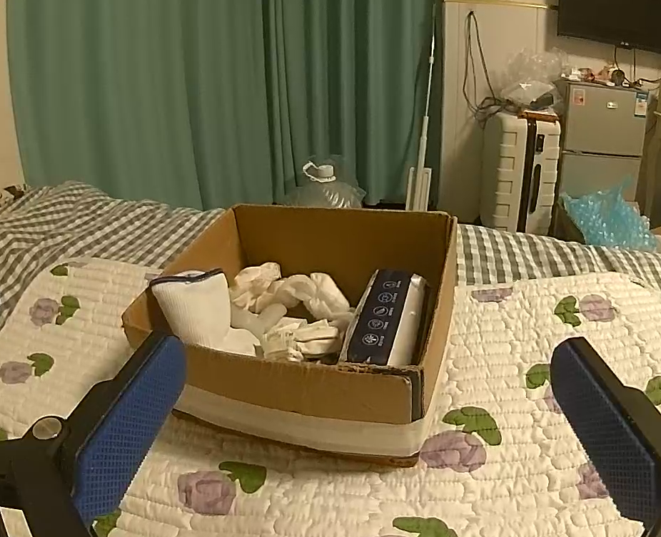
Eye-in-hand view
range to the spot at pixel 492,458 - 11.4 inches
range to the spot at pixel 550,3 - 63.8 inches
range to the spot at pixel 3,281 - 18.8 inches
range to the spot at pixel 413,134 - 84.2 inches
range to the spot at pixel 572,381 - 3.5 inches
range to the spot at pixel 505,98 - 66.6 inches
